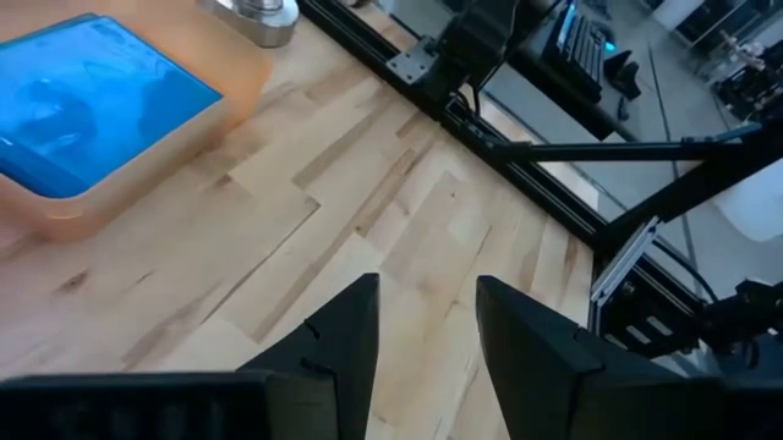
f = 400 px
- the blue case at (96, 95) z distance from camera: 32.0 cm
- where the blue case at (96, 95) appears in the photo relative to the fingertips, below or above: above
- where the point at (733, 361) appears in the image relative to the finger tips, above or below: below
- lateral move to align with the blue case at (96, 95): 25.5 cm to the left
